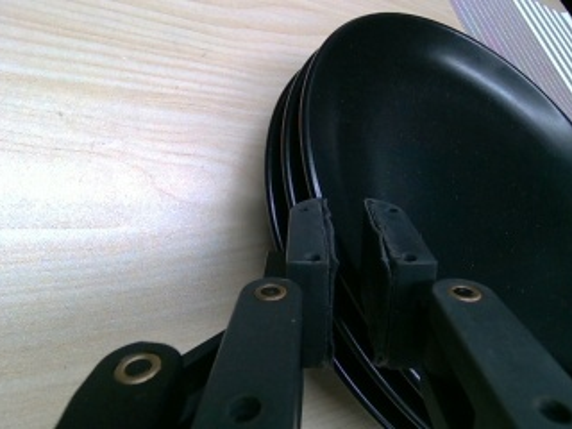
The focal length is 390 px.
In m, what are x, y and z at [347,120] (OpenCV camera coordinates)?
(0.027, -0.041, 0.170)

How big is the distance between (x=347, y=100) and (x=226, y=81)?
0.059 m

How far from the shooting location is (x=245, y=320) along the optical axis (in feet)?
0.215

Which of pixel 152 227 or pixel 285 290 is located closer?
pixel 285 290

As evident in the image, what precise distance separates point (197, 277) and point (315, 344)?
6.9 cm

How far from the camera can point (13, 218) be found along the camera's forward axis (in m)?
0.120

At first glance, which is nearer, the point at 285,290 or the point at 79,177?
the point at 285,290

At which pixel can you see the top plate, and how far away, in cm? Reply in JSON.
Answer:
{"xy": [485, 159], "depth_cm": 20.8}

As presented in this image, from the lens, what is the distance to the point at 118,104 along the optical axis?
15.3 centimetres

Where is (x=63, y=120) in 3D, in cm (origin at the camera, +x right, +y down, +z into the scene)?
(-7.8, -3.3, 14.1)

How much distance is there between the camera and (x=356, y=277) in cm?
10.2

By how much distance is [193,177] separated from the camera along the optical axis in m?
0.154

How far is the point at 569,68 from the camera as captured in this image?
0.419 meters

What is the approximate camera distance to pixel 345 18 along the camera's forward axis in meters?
0.262

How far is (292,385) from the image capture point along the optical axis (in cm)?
5.2

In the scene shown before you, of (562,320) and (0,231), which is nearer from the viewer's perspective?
(0,231)

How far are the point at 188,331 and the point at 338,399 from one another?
59 millimetres

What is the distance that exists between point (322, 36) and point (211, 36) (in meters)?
0.078
